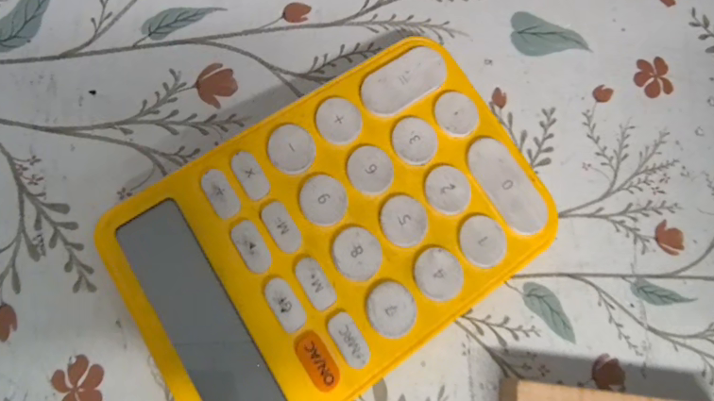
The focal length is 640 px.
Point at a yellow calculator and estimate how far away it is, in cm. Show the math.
Location: (306, 252)
Edge pixels: (156, 360), (508, 134)
Size in pixels = sqrt((508 - 156)^2 + (360 - 134)^2) = 418 px
Actual size: about 13.9 cm
Distance = focal length * actual size / size in pixels = 640 * 13.9 / 418 = 21.3 cm
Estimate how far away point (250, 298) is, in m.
0.20
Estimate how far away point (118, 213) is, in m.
0.20
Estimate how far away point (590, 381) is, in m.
0.22
